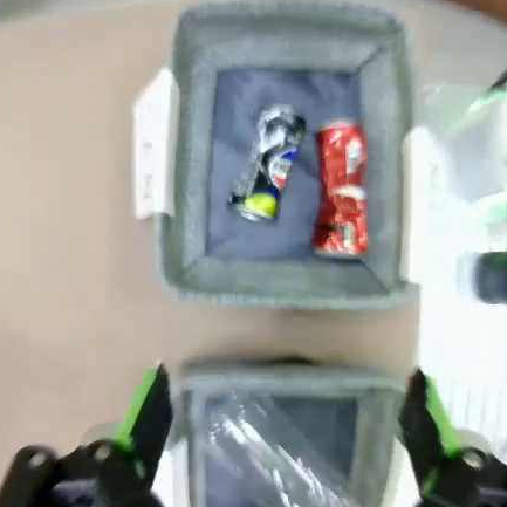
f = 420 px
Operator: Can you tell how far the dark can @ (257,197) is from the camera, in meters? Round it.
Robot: 0.40m
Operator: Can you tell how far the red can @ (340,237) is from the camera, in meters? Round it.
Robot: 0.39m
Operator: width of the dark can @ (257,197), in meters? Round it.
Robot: 0.04m
